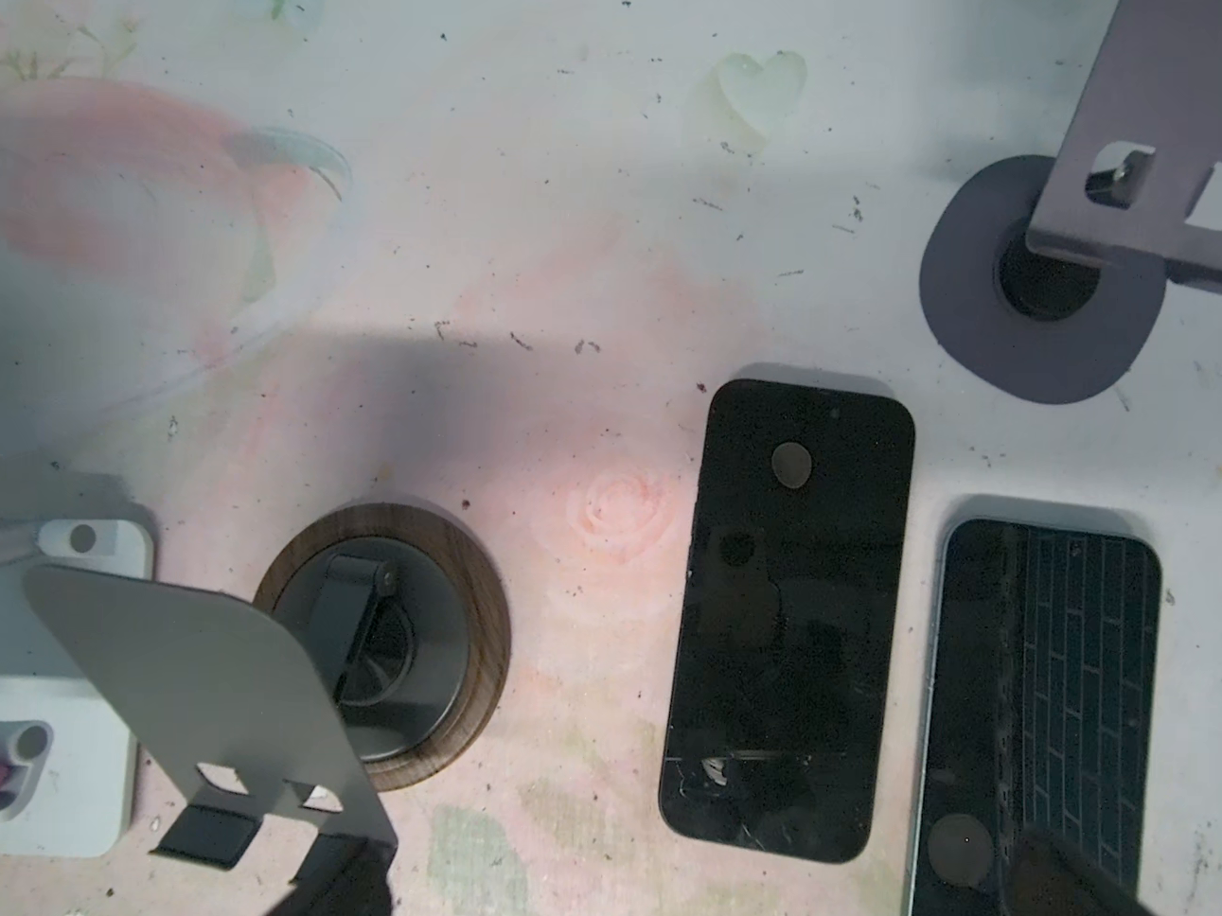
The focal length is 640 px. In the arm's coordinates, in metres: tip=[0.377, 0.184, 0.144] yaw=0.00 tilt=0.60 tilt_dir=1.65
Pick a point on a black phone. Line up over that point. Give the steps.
Black phone: pixel (777, 707)
Where the gripper would land: (704, 705)
Gap right in the image ≈ 0.025 m
Gap up in the image ≈ 0.000 m
Image right, in the arm's axes = (cos(yaw), sin(yaw)) = (cos(0.00), sin(0.00)) = (1.000, 0.000)
Image up, in the arm's axes = (-sin(yaw), cos(yaw)) = (0.000, 1.000)
Move = gap right · image right + gap up · image up = 0.025 · (1.000, 0.000) + 0.000 · (0.000, 1.000) = (0.025, 0.000) m
New position = tip + move = (0.377, 0.184) + (0.025, 0.000) = (0.402, 0.184) m
Length of the move = √(0.025² + 0.000²) = 0.025 m
Lined up before moving (within 0.02 m)? 0.025 ≥ 0.02, so no
